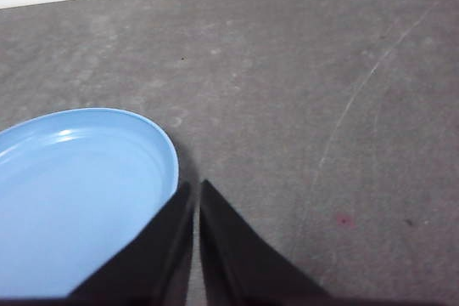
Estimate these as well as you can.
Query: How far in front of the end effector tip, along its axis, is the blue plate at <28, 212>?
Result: 0.136 metres.
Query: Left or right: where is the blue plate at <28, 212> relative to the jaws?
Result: Left.
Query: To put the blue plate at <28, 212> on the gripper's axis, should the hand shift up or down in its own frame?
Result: Down.
